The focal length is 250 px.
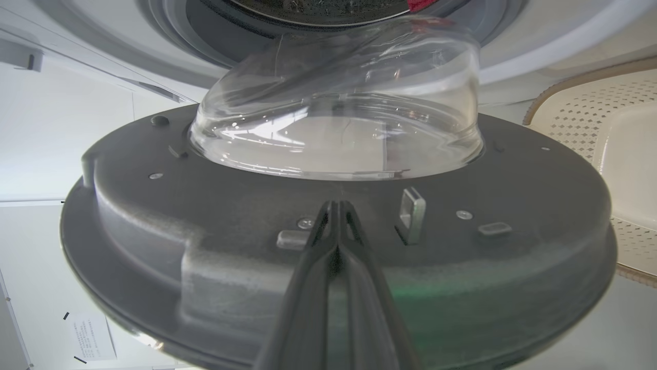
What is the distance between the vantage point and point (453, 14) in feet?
0.993

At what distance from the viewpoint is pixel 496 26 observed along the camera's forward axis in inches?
10.32

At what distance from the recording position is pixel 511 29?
24.7 cm
